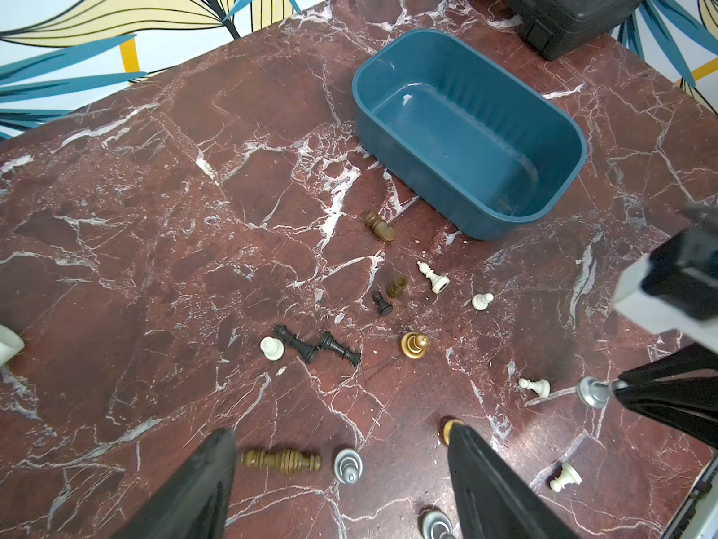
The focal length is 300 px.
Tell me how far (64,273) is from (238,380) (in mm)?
210

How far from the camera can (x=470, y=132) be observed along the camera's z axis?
0.406 m

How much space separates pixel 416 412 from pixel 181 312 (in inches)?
9.76

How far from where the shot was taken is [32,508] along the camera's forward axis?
0.752ft

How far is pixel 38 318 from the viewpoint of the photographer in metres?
0.274

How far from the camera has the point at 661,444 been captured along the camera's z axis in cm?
30.7

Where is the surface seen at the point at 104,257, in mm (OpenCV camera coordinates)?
(-268, -12, 301)

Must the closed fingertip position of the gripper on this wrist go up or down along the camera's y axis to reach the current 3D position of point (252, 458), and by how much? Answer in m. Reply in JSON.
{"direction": "down", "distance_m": 0.100}

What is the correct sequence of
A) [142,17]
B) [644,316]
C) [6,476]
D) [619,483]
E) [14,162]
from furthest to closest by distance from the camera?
[142,17], [14,162], [619,483], [6,476], [644,316]

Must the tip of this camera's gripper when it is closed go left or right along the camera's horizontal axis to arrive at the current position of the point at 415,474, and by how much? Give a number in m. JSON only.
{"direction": "right", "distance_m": 0.055}

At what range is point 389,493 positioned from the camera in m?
0.266

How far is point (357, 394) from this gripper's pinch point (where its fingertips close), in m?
0.203

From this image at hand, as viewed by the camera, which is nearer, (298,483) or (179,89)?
(298,483)

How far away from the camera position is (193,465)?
73mm

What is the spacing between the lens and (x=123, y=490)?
0.241 metres

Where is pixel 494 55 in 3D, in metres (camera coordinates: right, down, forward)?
(0.205, -0.306, 0.470)

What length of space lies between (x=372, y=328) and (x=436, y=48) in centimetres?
33.1

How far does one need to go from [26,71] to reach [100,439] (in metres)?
0.388

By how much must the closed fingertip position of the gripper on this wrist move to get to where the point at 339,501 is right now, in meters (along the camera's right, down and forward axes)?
(-0.011, 0.136, 0.163)

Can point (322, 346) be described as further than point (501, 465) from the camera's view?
Yes

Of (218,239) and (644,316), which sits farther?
(218,239)

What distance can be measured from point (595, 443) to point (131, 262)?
489mm

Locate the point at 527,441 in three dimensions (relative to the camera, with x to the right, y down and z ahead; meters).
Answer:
(0.157, 0.151, 0.293)

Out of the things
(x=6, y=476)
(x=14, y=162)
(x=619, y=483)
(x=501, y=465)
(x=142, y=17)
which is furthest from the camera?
(x=142, y=17)

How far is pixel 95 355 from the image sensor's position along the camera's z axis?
270 mm

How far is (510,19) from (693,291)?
20.71 inches

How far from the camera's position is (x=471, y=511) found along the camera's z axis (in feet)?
0.274
